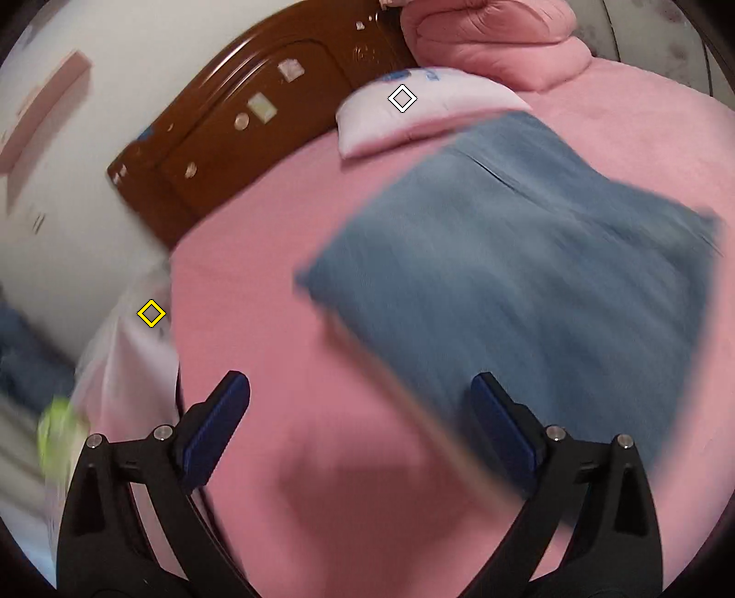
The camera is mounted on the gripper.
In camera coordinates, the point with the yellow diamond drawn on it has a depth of 0.489 m.
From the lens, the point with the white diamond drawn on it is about 0.459 m away.
